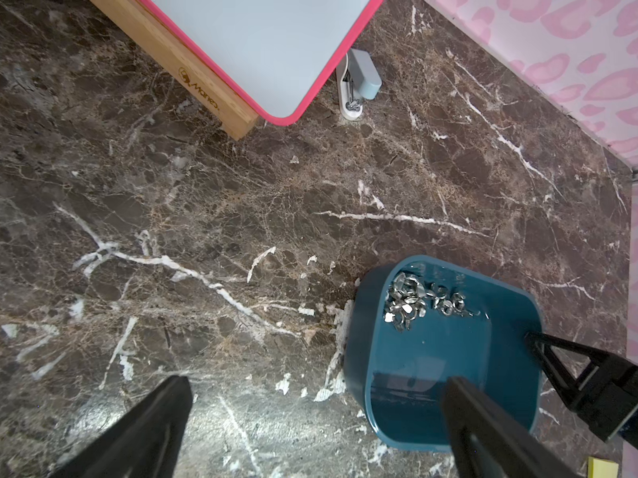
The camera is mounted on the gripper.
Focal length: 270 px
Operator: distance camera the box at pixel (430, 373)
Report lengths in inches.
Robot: Approximately 13.1 inches
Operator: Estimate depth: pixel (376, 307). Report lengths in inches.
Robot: Approximately 9.4 inches
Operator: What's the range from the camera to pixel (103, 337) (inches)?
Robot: Approximately 8.3 inches
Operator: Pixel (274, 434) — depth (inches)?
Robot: Approximately 10.1 inches
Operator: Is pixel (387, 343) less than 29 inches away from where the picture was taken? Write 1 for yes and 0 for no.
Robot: 1
